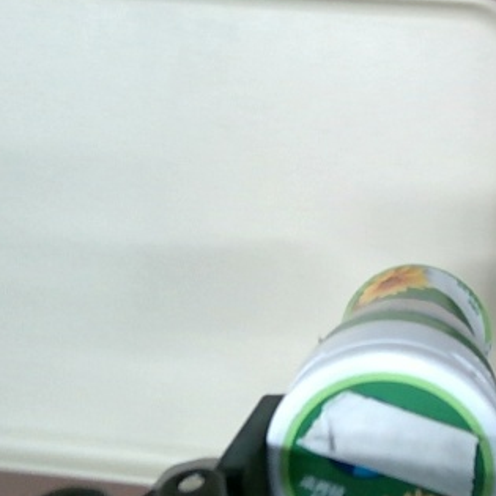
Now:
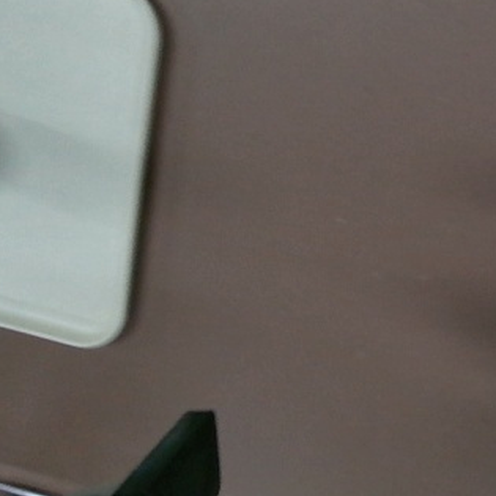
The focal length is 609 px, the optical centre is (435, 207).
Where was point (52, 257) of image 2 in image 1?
hidden
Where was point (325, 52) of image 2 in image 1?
out of view
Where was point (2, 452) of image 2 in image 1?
out of view
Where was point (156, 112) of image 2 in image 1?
out of view
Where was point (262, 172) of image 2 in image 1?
out of view
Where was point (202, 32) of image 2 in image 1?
out of view
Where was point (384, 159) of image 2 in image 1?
out of view
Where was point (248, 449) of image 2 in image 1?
out of view
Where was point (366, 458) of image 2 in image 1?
out of view
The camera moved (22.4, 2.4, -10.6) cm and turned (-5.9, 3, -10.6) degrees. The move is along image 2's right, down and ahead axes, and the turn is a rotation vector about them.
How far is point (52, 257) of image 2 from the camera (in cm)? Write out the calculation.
Match in image 1: hidden, so can't triangulate
Depth ≈ 43.8 cm
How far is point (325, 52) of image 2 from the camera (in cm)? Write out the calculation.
Match in image 1: out of view, so can't triangulate
Depth ≈ 38.8 cm
